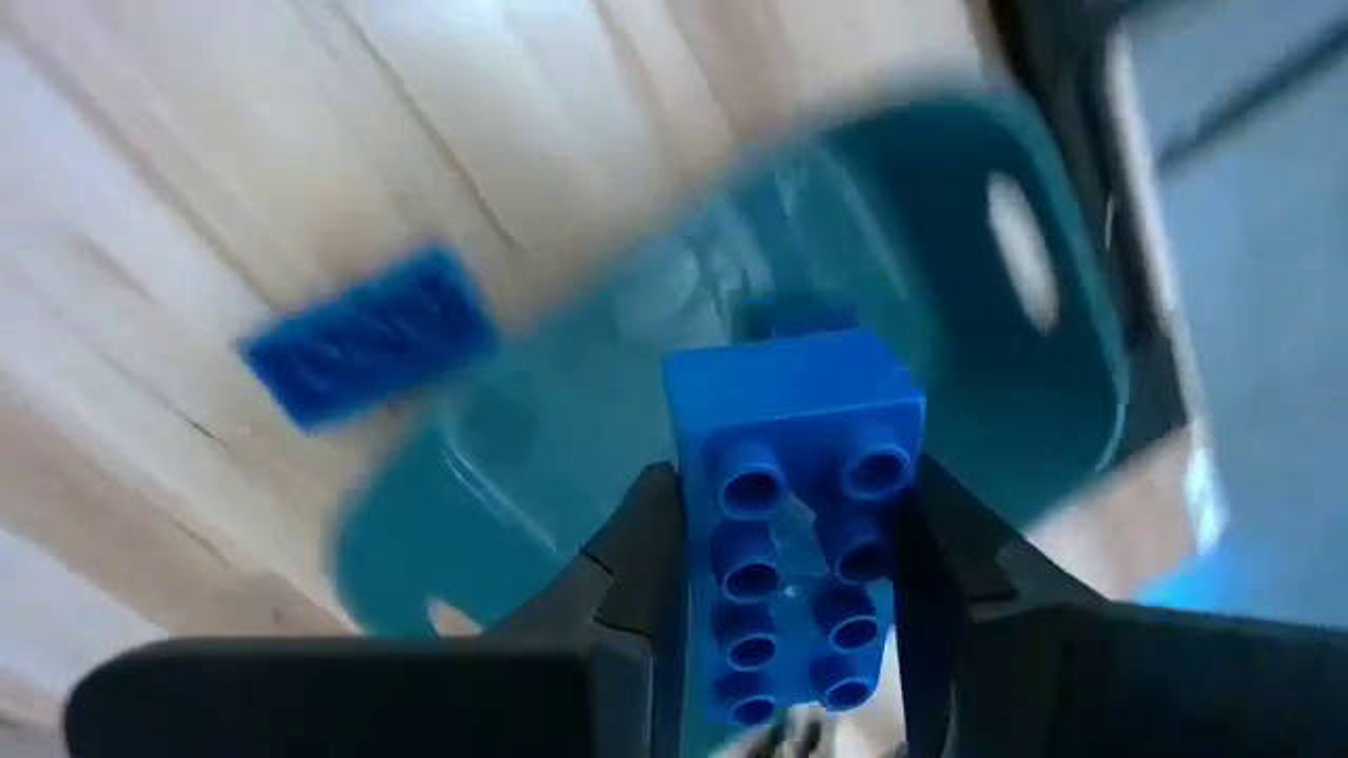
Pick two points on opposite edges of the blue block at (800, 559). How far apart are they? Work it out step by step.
Physical span ≈ 5.8 cm
Edges: (791, 337), (807, 703)
Span in the image = √((807 − 791)² + (703 − 337)²) = 366 px
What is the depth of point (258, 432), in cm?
21.8
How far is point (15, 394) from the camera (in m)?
0.20
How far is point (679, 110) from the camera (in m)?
0.21
